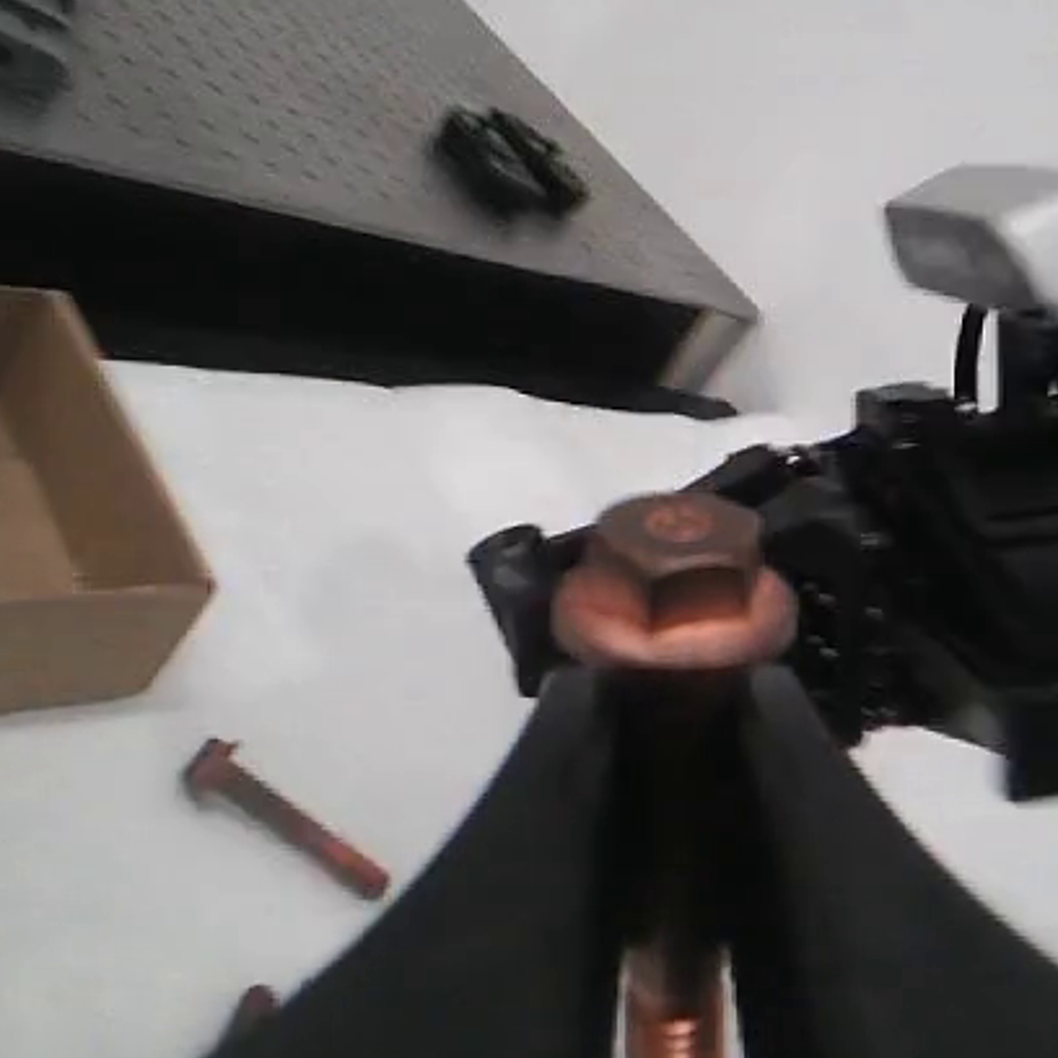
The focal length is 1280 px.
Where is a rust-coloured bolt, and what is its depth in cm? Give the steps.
Position in the image: (213, 774)
Opposite edges: (197, 756), (361, 895)
Span in the image = √((361 - 197)² + (895 - 756)²) = 215 px
Actual span ≈ 6.7 cm
Depth = focal length · actual span / span in the image = 1280 · 6.7 / 215 = 39.9 cm
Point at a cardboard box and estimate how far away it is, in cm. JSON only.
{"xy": [11, 558], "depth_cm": 42.4}
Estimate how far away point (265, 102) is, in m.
0.71
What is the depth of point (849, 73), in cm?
93.9
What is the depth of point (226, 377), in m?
0.58
